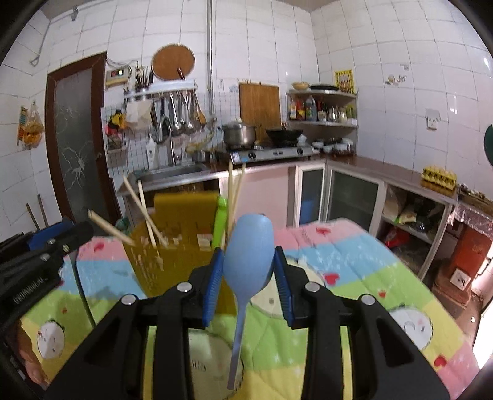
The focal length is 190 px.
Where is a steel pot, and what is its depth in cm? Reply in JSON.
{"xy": [238, 134], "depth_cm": 126.4}
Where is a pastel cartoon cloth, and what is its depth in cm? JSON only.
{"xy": [336, 253], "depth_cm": 35.3}
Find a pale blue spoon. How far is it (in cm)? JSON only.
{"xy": [249, 254], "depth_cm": 10.8}
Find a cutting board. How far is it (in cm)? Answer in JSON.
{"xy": [259, 100], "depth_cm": 161.0}
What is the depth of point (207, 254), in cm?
21.0
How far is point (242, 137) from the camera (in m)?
1.275
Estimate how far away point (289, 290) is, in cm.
7.3
